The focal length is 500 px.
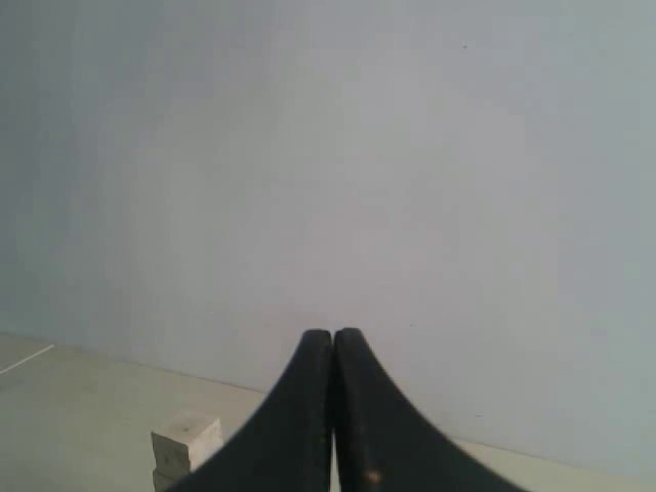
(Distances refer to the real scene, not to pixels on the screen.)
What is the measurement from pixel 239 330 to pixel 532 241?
46.0cm

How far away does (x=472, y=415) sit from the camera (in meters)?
0.696

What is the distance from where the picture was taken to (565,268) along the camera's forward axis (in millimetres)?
595

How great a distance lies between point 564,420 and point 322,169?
1.462 ft

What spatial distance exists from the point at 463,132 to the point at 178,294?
0.518m

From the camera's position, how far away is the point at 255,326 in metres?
0.793

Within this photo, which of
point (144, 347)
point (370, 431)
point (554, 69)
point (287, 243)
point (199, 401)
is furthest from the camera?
point (144, 347)

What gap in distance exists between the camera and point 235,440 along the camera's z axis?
2.84 inches

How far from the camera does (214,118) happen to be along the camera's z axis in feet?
2.328

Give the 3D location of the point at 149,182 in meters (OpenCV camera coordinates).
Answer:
(-0.274, -0.067, 0.784)

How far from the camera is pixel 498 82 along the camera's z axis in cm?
56.5

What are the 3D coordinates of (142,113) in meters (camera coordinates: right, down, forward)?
(-0.271, -0.167, 0.751)

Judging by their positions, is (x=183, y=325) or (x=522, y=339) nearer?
(x=522, y=339)

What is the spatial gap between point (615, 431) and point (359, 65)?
546mm

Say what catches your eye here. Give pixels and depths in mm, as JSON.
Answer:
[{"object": "small top cube", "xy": [186, 442], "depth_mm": 407}]

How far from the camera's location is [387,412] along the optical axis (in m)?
0.081

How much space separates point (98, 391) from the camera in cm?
84.5

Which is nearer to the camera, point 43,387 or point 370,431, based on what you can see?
point 370,431
